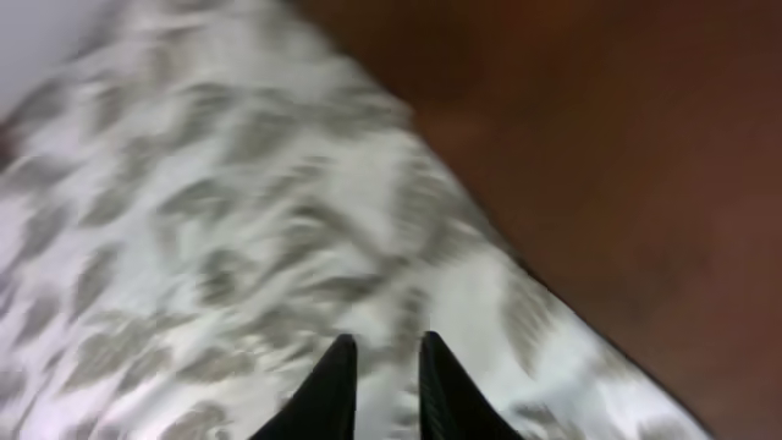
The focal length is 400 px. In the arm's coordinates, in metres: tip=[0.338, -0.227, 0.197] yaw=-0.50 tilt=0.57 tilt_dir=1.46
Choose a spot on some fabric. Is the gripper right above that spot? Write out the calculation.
Fabric: pixel (240, 220)
Where the gripper would land: (454, 293)
Error right in the image: about -0.181 m
Error up in the image: about 0.056 m
Image right, in the arm's axes = (cos(yaw), sin(yaw)) = (cos(-0.50), sin(-0.50)) = (0.878, -0.479)
Image up, in the arm's axes = (-sin(yaw), cos(yaw)) = (0.479, 0.878)
Move = error right * image right + error up * image up = -0.181 * (0.878, -0.479) + 0.056 * (0.479, 0.878) = (-0.132, 0.136) m
New position = tip + move = (0.338, -0.227) + (-0.132, 0.136) = (0.206, -0.091) m
Length of the move = sqrt((-0.132)^2 + 0.136^2) = 0.190 m
Lined up (within 0.02 m)? 0.190 >= 0.02, so no
